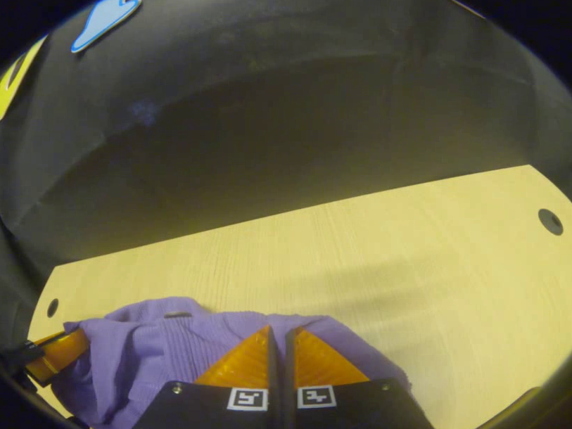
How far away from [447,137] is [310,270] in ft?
0.844

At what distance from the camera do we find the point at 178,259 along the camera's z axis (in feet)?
0.874

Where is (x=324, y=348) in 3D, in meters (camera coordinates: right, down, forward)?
(0.022, 0.083, 0.102)

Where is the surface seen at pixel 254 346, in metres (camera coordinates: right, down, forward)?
(-0.017, 0.083, 0.105)

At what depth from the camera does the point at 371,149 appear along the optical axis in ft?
0.782

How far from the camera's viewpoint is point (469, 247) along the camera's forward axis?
17.1 centimetres

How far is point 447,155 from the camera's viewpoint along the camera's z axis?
0.240m

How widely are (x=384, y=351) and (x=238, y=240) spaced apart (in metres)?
0.208

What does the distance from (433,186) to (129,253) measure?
1.570 ft

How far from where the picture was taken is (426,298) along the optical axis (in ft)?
0.487

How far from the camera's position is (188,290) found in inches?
8.66

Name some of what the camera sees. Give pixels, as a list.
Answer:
- garment (145, 345)

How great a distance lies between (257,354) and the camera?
9.6 centimetres

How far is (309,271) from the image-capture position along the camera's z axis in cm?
20.5

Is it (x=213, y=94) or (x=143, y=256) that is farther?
(x=143, y=256)

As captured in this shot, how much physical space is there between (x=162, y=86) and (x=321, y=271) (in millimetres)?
266

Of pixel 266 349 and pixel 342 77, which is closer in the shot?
pixel 266 349

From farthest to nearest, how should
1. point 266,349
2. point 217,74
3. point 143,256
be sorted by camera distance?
point 143,256 → point 217,74 → point 266,349
